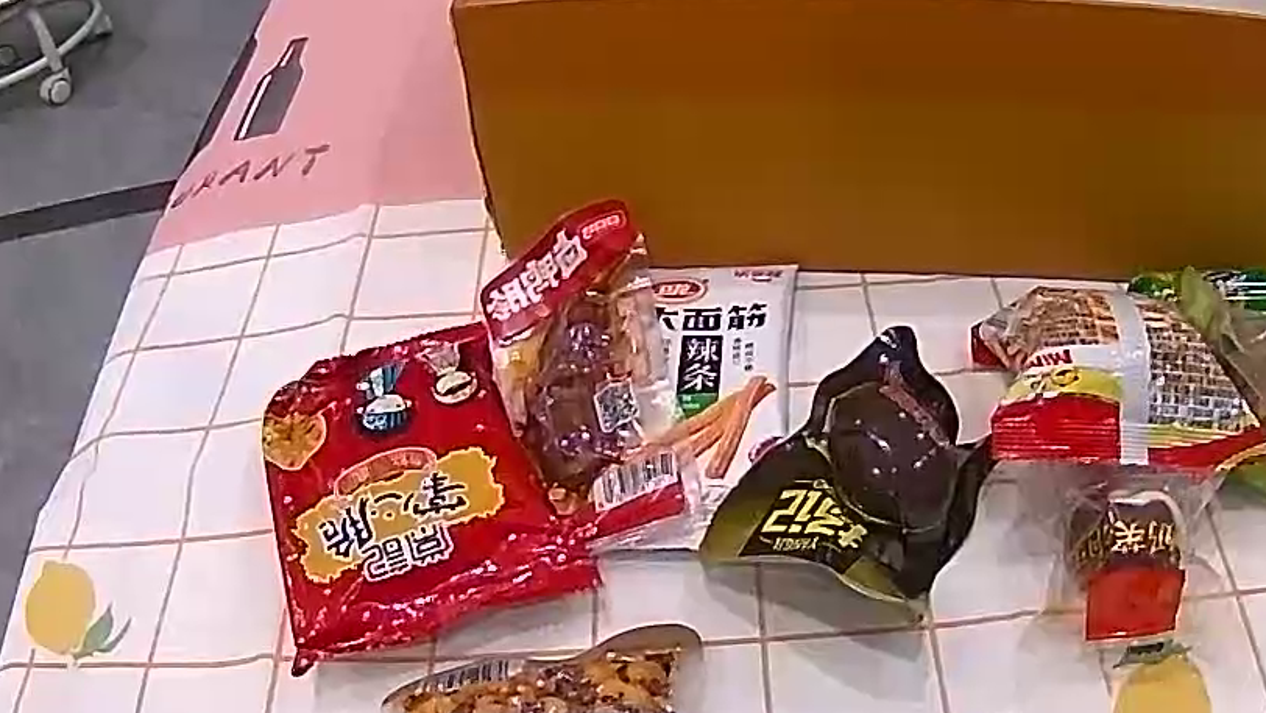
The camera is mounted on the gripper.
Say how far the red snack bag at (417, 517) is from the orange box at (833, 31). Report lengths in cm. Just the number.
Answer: 19.4
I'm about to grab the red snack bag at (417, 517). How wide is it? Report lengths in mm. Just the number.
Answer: 79
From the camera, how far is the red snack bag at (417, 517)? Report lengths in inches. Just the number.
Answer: 12.9
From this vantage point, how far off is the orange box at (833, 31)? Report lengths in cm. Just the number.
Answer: 34.4
